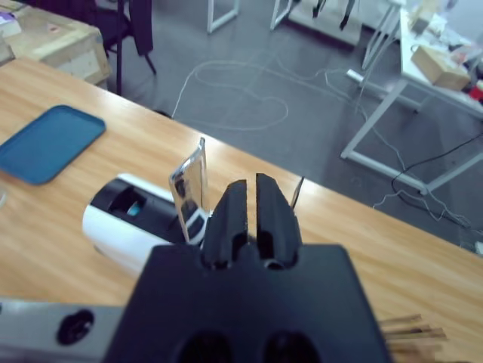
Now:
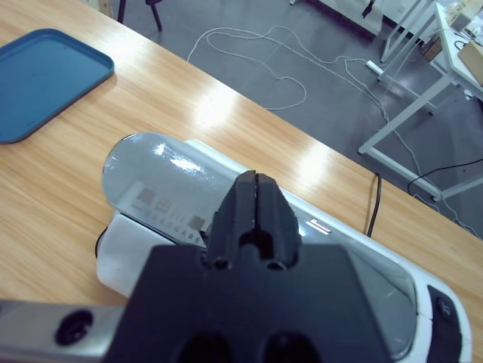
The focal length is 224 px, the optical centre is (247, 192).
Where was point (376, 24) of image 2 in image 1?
[355, 34]
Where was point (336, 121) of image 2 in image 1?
[317, 131]
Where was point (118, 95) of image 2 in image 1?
[111, 145]
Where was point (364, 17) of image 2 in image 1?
[341, 29]
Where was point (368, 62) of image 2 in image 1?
[348, 72]
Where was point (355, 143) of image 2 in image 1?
[337, 150]
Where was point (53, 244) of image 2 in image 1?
[71, 240]
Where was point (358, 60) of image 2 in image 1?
[339, 72]
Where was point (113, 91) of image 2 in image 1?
[107, 143]
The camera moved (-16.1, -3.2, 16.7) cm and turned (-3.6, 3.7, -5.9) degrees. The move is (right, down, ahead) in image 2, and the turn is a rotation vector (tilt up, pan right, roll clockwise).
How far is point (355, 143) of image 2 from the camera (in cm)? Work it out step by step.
Match in image 1: (337, 150)
Lens distortion: small
With the camera's turn undone = (337, 150) rotated by (3.6, -3.7, 5.9) degrees = (326, 145)
Disparity in x = 326 − 355 = -29 px
Pixels from centre = 326 − 247 = 79 px
Depth = (focal length × move right − pixels from centre × move ahead) ÷ disparity = (224 × (-16.1) − 79 × 16.7) ÷ (-29) = (-3606.4 − 1319.3) ÷ (-29) = -4925.7 ÷ (-29) = 169.9 cm
